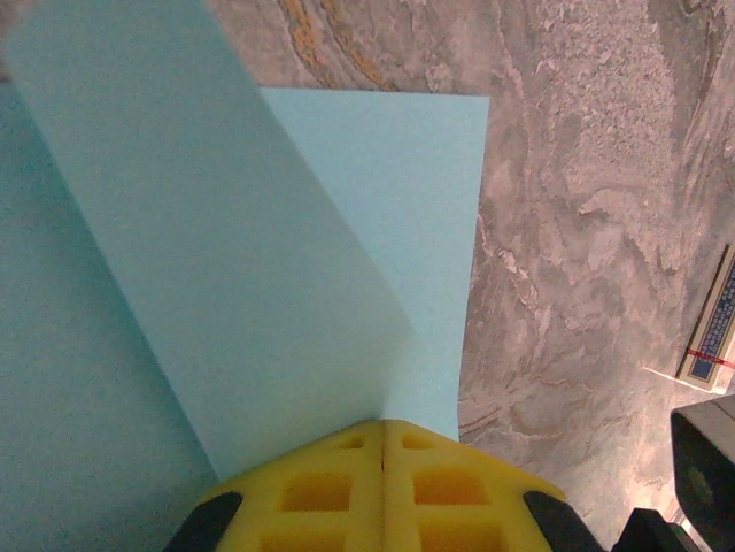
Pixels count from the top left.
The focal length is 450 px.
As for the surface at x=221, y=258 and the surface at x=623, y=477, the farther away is the surface at x=623, y=477.
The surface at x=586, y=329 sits 15.6 cm from the camera.
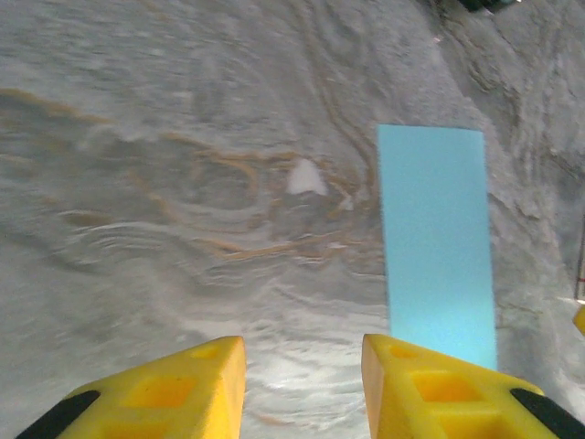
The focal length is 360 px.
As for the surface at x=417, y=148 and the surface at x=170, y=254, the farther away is the surface at x=417, y=148.
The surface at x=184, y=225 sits 14.4 cm from the camera.
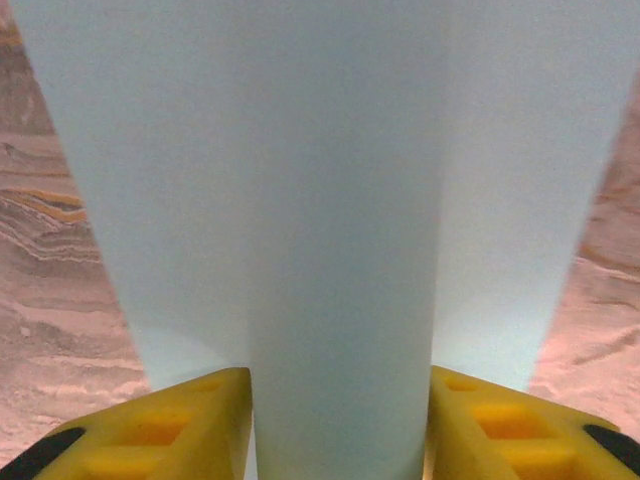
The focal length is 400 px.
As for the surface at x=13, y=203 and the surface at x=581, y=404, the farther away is the surface at x=581, y=404.
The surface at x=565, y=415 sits 6.6 cm from the camera.
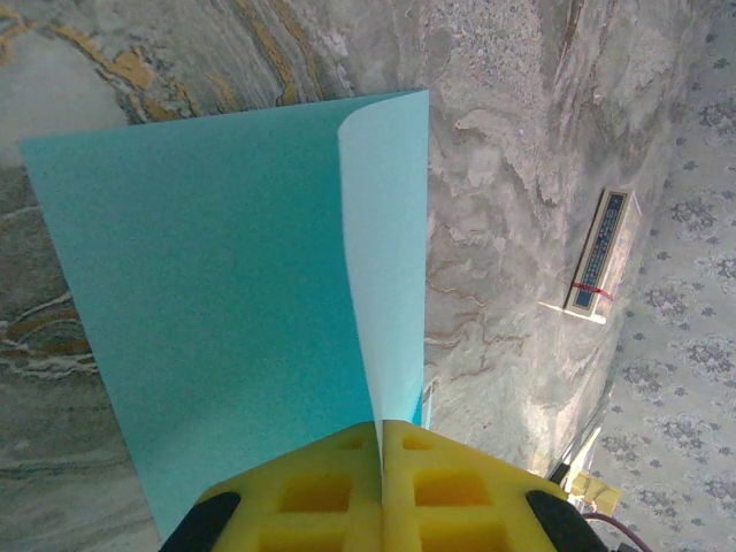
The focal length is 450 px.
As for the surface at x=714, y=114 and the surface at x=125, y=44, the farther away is the surface at x=714, y=114.
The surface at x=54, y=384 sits 7.2 cm from the camera.
